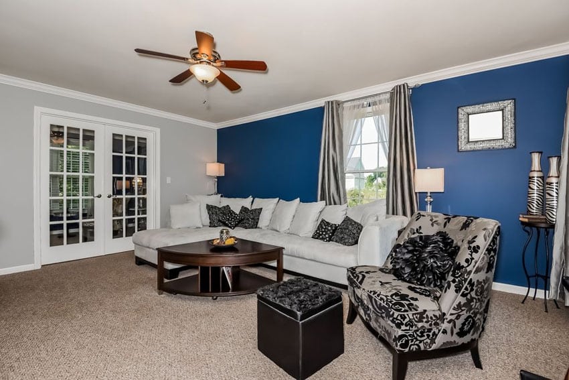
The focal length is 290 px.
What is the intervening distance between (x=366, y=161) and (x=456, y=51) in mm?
1731

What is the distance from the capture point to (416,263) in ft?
6.26

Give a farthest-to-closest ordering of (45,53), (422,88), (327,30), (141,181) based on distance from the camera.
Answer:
(141,181), (422,88), (45,53), (327,30)

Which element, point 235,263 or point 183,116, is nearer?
point 235,263

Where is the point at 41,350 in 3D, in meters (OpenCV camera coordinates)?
(-1.68, 1.11, 1.97)

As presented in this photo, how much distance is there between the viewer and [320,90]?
4.16 metres

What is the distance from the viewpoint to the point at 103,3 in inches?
86.5

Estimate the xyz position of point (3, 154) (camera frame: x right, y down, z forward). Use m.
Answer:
(-3.62, -0.46, 3.69)

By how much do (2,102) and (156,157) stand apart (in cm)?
212

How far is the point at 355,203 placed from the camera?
14.4 feet

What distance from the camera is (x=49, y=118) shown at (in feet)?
13.5

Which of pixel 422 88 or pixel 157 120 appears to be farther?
pixel 157 120

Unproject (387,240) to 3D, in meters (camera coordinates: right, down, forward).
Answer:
(1.06, 0.52, 2.94)

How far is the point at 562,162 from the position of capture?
2.71 m

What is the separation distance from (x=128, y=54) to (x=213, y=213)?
2.53m

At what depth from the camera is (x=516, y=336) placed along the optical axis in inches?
85.9

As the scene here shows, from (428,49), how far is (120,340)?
12.4 feet

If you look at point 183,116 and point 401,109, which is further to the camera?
point 183,116

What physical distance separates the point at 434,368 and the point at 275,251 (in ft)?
5.53

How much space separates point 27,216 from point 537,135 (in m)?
6.27

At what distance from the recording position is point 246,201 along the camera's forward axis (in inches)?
196

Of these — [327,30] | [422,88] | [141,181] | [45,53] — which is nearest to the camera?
[327,30]

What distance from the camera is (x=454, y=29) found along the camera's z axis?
8.41ft
